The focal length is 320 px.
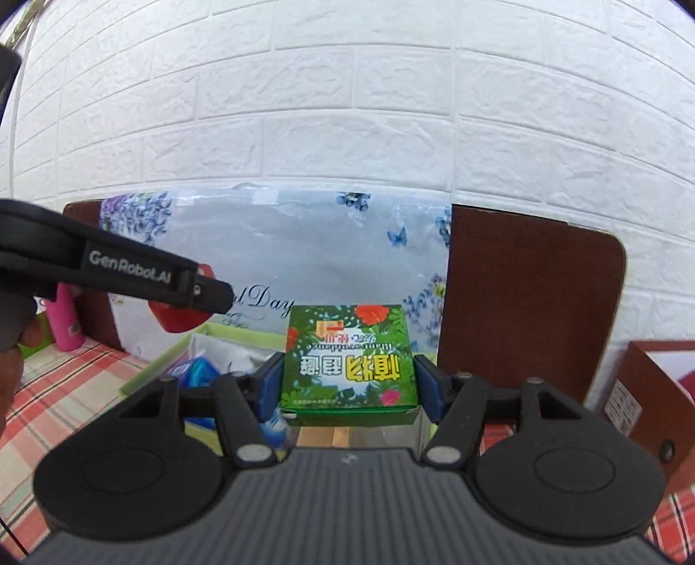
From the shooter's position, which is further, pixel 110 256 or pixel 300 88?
pixel 300 88

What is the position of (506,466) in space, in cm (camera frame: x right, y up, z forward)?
(3.0, -3.5, 4.8)

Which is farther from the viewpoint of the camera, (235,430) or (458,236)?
(458,236)

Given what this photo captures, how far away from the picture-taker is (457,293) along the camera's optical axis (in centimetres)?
30.3

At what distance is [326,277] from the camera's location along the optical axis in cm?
32.5

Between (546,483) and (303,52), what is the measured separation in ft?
1.250

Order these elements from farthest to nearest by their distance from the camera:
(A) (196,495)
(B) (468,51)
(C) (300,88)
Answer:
1. (C) (300,88)
2. (B) (468,51)
3. (A) (196,495)

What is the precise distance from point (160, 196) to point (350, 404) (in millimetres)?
363

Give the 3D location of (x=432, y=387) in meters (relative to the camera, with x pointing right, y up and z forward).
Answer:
(0.029, -0.036, 0.103)

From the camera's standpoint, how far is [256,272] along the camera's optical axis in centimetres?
34.0

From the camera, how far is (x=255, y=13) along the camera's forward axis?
10.78 inches

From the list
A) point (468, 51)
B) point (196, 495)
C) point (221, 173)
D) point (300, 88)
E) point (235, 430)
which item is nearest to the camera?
point (196, 495)

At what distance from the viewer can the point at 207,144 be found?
0.336 meters

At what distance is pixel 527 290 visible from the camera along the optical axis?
287 millimetres

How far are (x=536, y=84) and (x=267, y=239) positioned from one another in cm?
32.9

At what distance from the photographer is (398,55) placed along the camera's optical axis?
26.7cm

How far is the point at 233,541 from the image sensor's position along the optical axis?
0.033 m

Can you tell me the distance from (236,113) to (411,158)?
0.669 ft

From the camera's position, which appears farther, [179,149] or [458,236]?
[179,149]

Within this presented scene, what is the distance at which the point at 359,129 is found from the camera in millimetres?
300

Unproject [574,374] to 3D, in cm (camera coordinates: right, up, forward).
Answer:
(26.2, -10.9, 29.7)

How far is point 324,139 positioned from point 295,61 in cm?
10.0

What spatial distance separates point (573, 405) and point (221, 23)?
0.471m
